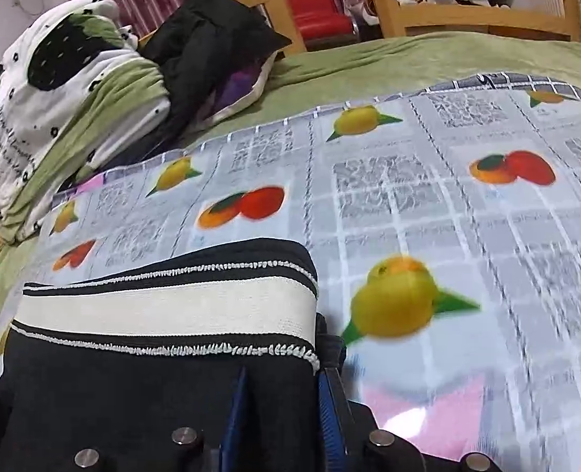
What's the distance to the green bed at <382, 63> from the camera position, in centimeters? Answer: 57.2 cm
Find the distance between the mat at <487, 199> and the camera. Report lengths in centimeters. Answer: 21.4 cm
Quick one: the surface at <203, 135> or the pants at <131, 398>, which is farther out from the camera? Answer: the surface at <203, 135>
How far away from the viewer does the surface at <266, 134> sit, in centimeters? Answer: 40.9 cm
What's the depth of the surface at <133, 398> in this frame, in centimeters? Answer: 14.0 cm
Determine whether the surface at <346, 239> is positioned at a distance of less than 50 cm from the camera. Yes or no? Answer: yes
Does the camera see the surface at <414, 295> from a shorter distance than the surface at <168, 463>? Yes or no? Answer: no
